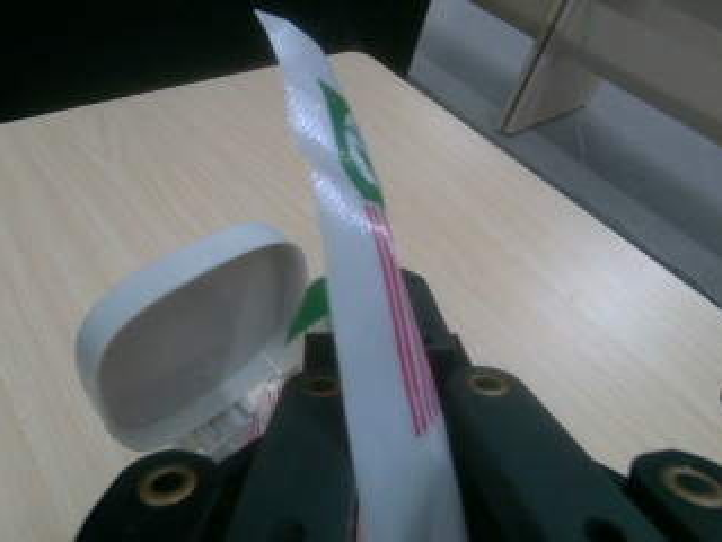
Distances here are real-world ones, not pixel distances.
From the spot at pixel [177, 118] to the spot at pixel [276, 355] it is 0.349 m.
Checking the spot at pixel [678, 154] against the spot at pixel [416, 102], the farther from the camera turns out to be the spot at pixel [678, 154].
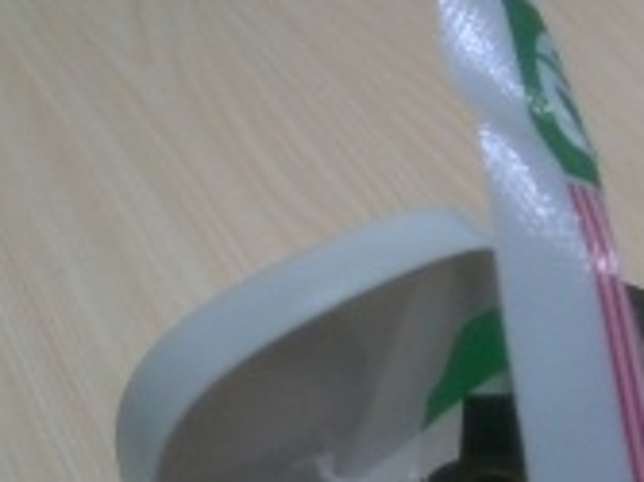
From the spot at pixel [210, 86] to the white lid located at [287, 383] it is 0.320 m.
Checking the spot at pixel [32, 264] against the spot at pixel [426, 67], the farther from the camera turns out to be the spot at pixel [426, 67].
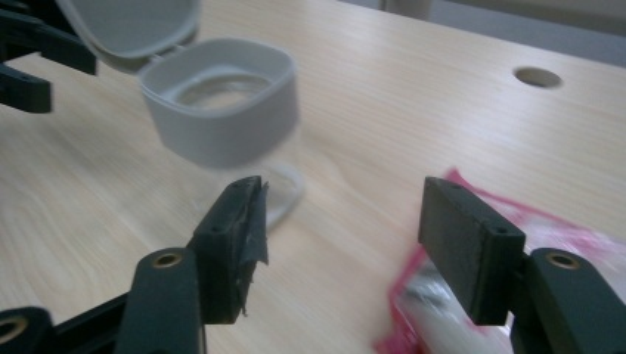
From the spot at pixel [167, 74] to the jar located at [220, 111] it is 0.061 m.
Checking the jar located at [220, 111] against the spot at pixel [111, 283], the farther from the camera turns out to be the spot at pixel [111, 283].
